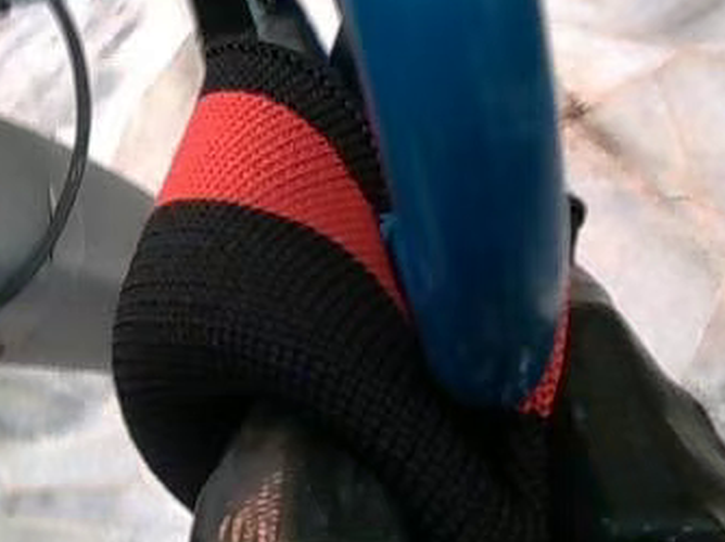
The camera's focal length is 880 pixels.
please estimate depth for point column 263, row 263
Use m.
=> 0.065 m
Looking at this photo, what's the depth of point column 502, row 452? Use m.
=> 0.062 m
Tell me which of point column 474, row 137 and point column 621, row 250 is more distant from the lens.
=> point column 621, row 250
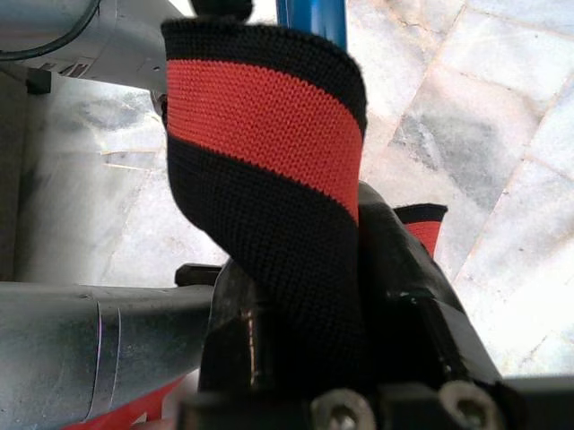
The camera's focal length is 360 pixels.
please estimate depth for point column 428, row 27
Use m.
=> 0.806 m
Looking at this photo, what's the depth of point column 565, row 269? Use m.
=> 0.695 m
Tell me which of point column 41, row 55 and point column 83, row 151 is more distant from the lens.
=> point column 83, row 151
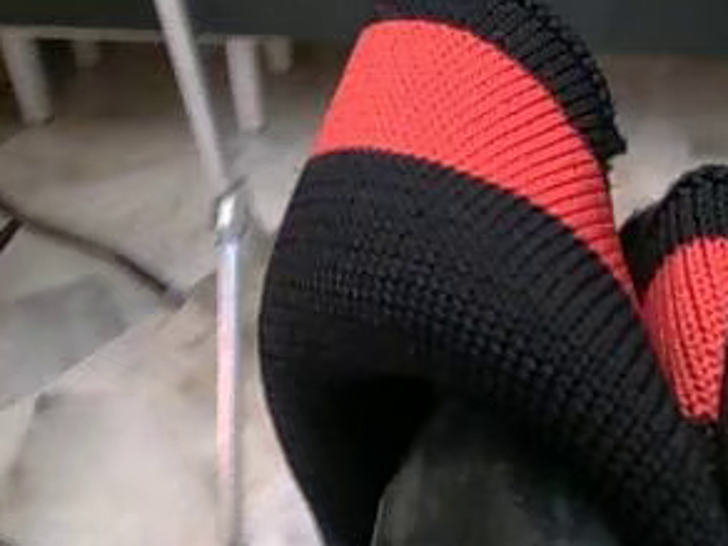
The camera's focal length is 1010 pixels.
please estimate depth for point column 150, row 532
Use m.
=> 1.107 m
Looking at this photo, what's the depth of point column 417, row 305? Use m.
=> 0.061 m
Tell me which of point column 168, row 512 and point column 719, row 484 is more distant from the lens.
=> point column 168, row 512
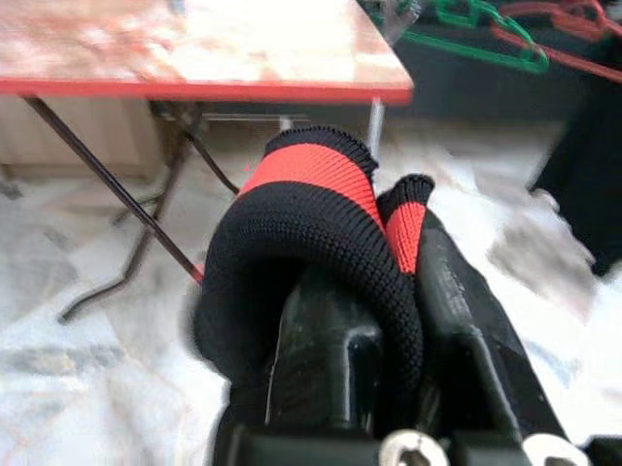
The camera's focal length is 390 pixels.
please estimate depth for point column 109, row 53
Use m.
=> 0.446 m
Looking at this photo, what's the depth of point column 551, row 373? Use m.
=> 0.976 m
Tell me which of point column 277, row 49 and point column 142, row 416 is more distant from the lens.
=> point column 142, row 416
